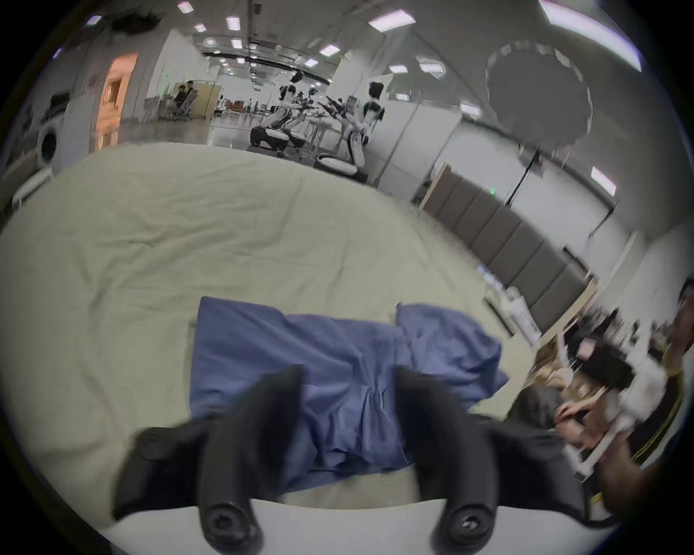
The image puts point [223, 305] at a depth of 186 millimetres.
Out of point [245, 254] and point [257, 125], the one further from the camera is point [257, 125].
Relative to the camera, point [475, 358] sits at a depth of 266 millimetres.
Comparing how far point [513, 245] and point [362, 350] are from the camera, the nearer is point [362, 350].
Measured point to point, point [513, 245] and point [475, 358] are 913 millimetres apart.
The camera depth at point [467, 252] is 987 millimetres.
